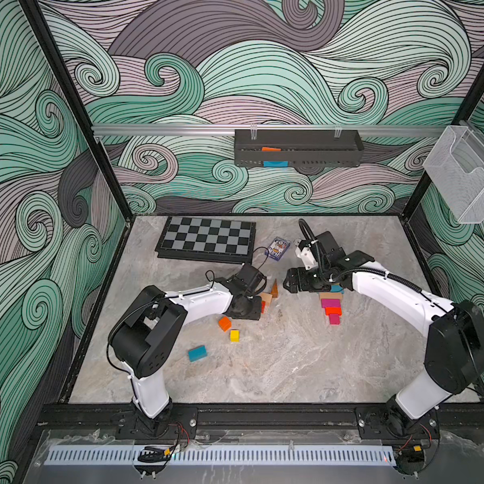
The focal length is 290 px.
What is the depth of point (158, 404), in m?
0.62
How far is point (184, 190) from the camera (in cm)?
120.1
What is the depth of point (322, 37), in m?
0.79
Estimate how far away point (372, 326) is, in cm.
92.3
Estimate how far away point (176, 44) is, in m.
0.80
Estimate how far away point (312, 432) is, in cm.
73.7
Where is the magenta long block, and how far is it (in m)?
(324, 303), 0.963 m
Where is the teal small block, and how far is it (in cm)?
(199, 352), 86.8 cm
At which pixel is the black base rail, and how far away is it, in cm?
(118, 416), 76.2 cm
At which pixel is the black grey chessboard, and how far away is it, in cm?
(184, 238), 110.2 cm
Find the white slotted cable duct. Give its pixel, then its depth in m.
(354, 455), 0.713 m
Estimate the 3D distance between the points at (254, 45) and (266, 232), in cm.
63.4
